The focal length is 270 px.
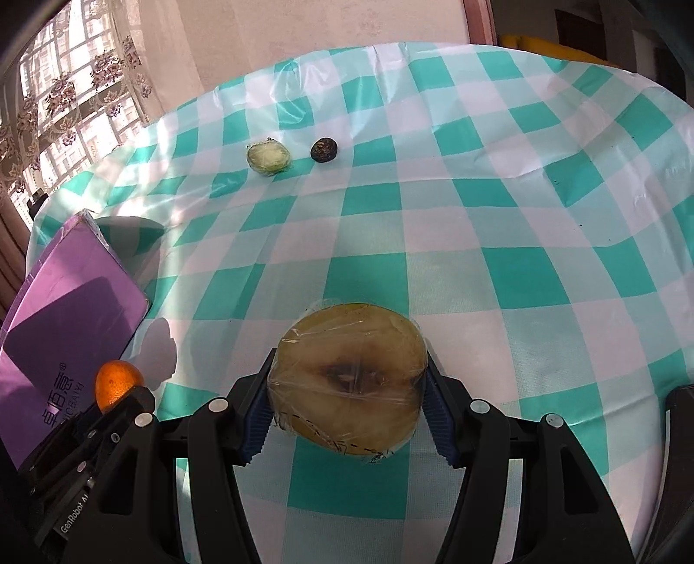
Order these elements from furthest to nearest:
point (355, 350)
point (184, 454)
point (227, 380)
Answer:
point (227, 380) > point (355, 350) > point (184, 454)

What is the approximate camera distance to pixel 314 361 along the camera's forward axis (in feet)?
0.32

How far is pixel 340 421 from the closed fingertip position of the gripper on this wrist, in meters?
0.04

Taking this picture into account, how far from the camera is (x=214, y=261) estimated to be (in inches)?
9.43

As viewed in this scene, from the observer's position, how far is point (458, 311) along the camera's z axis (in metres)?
0.15

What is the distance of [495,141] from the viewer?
0.25 m

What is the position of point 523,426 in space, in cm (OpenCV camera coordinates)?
(5.9, 4.7, 6.7)

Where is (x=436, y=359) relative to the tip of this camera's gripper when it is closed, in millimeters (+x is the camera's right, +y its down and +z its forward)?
(46, 2, 5)

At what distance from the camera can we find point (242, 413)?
7.4 centimetres

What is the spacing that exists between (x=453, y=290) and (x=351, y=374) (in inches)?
3.89

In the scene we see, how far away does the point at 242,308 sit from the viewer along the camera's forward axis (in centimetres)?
18.9

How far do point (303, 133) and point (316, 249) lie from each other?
0.835ft

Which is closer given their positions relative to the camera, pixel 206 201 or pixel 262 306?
pixel 262 306

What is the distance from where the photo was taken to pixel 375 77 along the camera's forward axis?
0.992 feet

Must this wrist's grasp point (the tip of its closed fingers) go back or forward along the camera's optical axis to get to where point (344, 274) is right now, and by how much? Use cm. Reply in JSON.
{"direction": "forward", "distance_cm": 6.1}

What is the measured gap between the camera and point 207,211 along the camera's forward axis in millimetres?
330

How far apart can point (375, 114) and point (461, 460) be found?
1.300 feet

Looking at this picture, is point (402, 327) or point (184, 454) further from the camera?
point (402, 327)

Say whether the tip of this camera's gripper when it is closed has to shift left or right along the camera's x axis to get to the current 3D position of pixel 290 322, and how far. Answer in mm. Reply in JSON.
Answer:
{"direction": "left", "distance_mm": 39}

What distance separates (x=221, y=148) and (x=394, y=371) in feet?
1.49

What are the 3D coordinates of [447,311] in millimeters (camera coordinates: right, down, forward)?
(59, 14, 152)

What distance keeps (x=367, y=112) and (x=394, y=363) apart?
363 millimetres

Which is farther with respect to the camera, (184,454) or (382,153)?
(382,153)

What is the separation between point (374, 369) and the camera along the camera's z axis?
0.311 feet

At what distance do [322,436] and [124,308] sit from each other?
22.6 centimetres

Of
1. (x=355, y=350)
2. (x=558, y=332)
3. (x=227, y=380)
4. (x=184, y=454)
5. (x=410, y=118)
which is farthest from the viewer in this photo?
(x=410, y=118)

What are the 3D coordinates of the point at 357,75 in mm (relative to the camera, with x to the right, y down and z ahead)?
(12, -316, 305)
